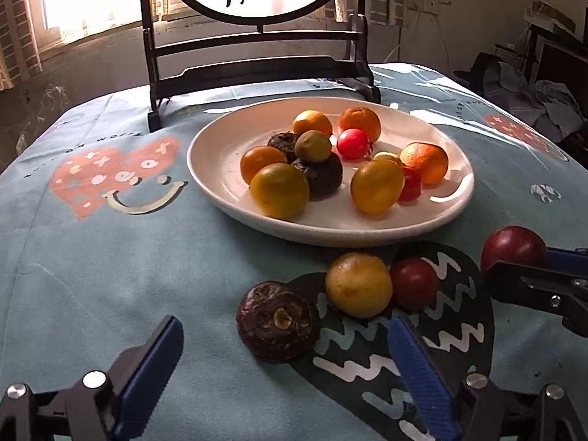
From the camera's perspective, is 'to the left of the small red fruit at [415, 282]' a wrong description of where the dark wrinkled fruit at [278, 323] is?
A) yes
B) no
B
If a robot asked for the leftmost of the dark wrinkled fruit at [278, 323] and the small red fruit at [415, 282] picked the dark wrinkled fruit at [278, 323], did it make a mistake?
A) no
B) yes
A
